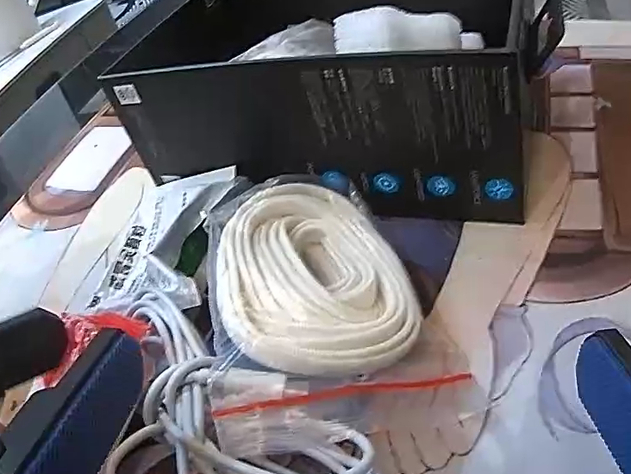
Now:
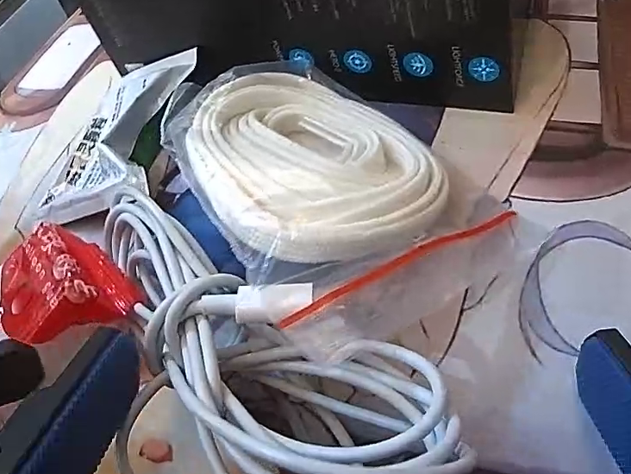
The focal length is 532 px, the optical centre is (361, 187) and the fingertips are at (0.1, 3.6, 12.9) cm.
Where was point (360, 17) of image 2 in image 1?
[389, 144]
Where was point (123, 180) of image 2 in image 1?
[170, 289]
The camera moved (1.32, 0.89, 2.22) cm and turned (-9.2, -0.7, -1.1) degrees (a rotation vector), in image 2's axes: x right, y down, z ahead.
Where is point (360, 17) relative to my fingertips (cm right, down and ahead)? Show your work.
Match in image 1: (389, 144)
Lens distortion: too large to triangulate
Estimated depth ≈ 16.0 cm
Right of the camera ≈ 0.0 cm
Down from the camera ≈ -5.3 cm
Offset = (right, down, depth) - fingertips = (0.0, -5.3, 16.0) - (0.1, 3.6, 12.9) = (-0.1, -8.9, 3.1) cm
Between the fingers? no
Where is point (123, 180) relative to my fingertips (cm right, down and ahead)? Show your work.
Match in image 1: (170, 289)
Lens distortion: too large to triangulate
Estimated depth ≈ 16.3 cm
Right of the camera ≈ -7.9 cm
Down from the camera ≈ -0.2 cm
Offset = (right, down, depth) - fingertips = (-7.9, -0.2, 16.3) - (0.1, 3.6, 12.9) = (-8.0, -3.8, 3.4) cm
Between the fingers? no
